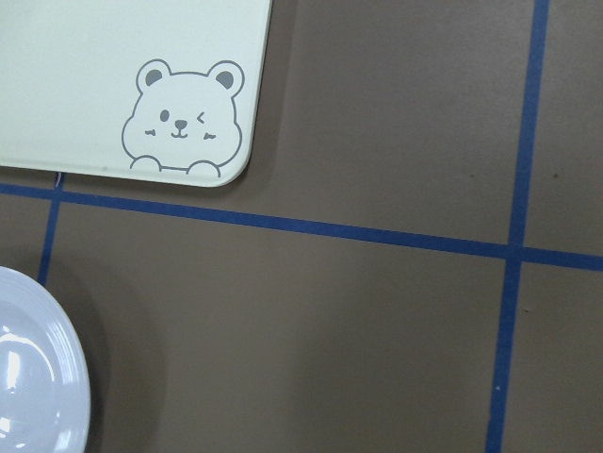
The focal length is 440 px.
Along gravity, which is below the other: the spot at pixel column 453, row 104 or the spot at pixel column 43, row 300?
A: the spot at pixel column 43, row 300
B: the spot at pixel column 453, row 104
B: the spot at pixel column 453, row 104
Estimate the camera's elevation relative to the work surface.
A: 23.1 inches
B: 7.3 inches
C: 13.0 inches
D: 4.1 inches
C: 13.0 inches
